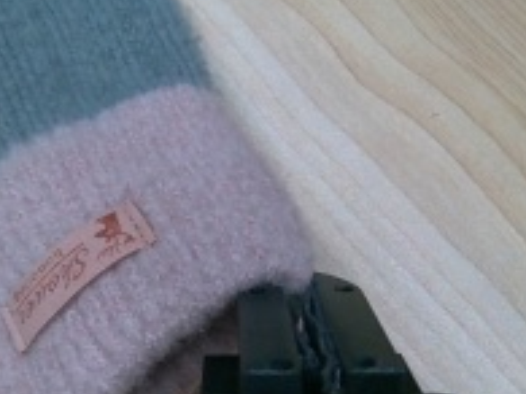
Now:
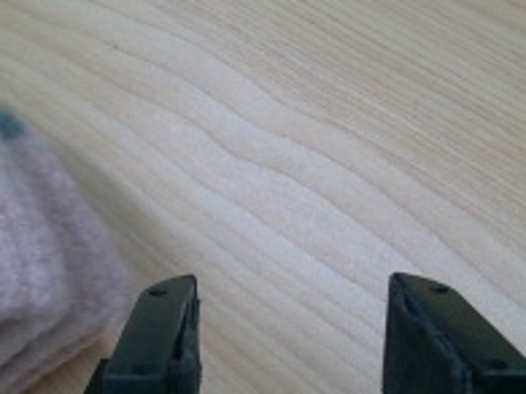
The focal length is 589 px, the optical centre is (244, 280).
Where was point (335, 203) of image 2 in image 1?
[466, 169]
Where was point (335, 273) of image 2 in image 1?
[454, 250]
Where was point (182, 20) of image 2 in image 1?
out of view
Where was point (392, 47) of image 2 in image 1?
out of view
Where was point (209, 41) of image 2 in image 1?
out of view
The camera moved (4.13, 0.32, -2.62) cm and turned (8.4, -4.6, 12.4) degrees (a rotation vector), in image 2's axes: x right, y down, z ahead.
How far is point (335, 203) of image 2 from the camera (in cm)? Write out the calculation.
Match in image 1: (466, 169)
Lens distortion: small
With the camera's turn undone = (466, 169) rotated by (-8.4, 4.6, -12.4) degrees = (495, 204)
Shift in x = 495 − 335 = 160 px
Pixels from centre = 495 − 244 = 251 px
Depth = (focal length × move right − pixels from centre × move ahead) / shift = (589 × 4.13 − 251 × (-2.62)) / 160 = (2432.57 − (-657.62)) / 160 = 3090.19 / 160 = 19.3 cm
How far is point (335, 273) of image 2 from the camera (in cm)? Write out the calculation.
Match in image 1: (454, 250)
Lens distortion: small
With the camera's turn undone = (454, 250) rotated by (-8.4, 4.6, -12.4) degrees = (506, 285)
Shift in x = 506 − 335 = 171 px
Pixels from centre = 506 − 244 = 262 px
Depth = (focal length × move right − pixels from centre × move ahead) / shift = (589 × 4.13 − 262 × (-2.62)) / 171 = (2432.57 − (-686.44)) / 171 = 3119.01 / 171 = 18.2 cm
